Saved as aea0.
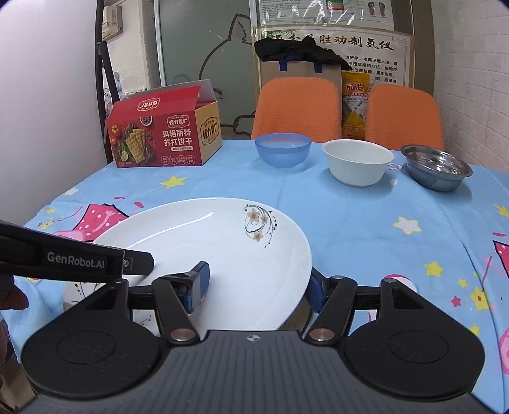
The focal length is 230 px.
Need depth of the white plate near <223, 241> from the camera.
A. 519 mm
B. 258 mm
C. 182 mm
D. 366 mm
C
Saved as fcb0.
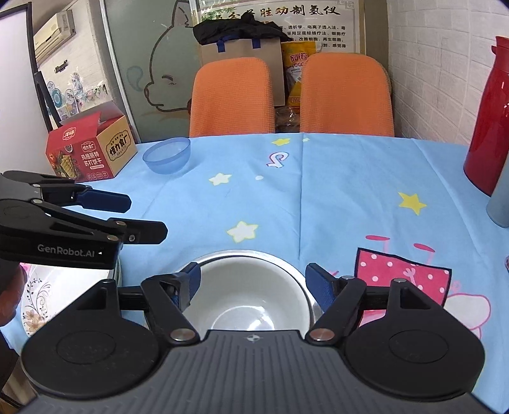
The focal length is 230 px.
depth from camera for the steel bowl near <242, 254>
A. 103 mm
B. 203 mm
B
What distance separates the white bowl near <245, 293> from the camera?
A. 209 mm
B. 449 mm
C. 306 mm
A
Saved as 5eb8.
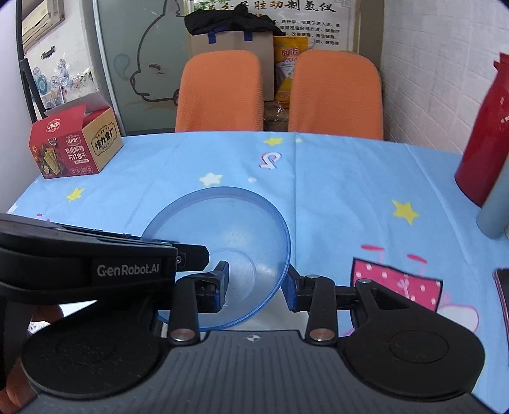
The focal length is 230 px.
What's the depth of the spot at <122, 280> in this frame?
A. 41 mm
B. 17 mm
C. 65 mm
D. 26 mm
C
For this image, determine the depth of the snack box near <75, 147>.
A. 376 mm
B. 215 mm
A
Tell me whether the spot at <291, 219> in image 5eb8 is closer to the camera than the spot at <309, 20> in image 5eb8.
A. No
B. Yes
B
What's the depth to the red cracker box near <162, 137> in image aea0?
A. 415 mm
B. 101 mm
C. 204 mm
A
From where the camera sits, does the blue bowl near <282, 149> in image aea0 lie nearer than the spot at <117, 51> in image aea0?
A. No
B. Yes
B
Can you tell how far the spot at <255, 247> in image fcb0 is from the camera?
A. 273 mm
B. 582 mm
A
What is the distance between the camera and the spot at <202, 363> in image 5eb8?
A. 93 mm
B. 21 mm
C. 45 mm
C
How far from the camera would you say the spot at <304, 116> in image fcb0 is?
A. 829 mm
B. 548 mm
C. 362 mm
A
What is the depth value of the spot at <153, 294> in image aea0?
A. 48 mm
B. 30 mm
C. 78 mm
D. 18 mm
C
